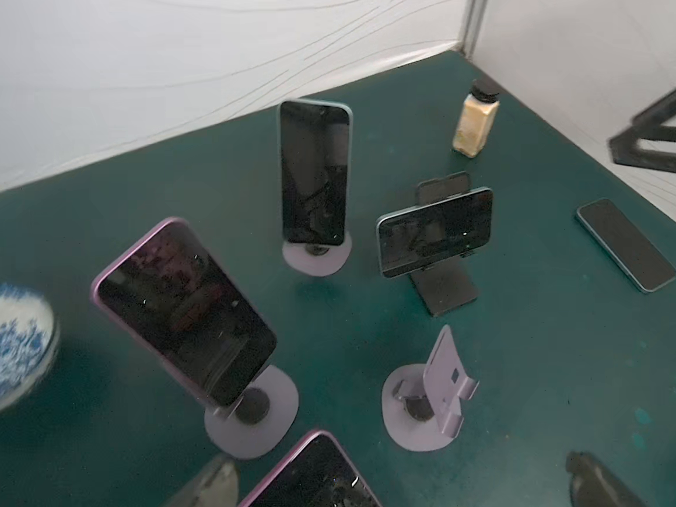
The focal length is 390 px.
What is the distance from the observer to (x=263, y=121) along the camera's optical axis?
657mm

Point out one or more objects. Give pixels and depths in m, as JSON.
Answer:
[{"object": "spice bottle", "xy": [475, 120], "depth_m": 0.562}]

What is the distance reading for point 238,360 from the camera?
0.34 metres

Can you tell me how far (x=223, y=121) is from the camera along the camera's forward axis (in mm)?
655

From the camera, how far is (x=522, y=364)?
1.380ft

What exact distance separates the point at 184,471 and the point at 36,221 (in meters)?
0.35

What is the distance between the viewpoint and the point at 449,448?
1.236 ft

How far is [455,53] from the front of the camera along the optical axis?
0.79 m

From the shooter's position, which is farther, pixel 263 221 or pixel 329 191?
pixel 263 221

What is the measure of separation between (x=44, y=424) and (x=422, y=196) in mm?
409

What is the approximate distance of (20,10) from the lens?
1.527 feet

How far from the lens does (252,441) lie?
0.39 m

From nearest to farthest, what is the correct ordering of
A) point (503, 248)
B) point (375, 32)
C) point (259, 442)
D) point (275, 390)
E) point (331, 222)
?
1. point (259, 442)
2. point (275, 390)
3. point (331, 222)
4. point (503, 248)
5. point (375, 32)

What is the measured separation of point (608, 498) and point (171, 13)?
61.9 cm

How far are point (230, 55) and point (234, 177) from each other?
16.7 cm

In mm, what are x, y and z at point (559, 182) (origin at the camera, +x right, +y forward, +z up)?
(356, 581, 107)

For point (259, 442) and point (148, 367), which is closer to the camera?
point (259, 442)

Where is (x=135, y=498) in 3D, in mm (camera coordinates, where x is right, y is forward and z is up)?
(-170, 368, -197)
